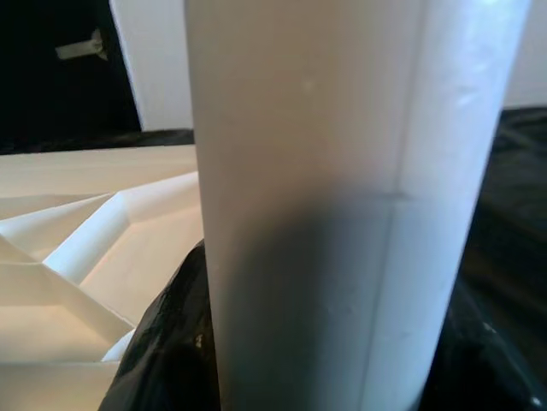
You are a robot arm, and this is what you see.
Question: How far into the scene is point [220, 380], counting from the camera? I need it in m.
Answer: Roughly 0.063 m.

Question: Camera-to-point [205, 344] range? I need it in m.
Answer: About 0.060 m.

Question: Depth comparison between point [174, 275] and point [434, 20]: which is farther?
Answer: That's point [174, 275].

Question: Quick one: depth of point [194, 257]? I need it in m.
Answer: I'd say 0.073 m.

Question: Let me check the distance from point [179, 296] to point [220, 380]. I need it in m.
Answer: approx 0.017 m

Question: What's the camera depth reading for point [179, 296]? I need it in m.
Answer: Roughly 0.065 m from the viewpoint.

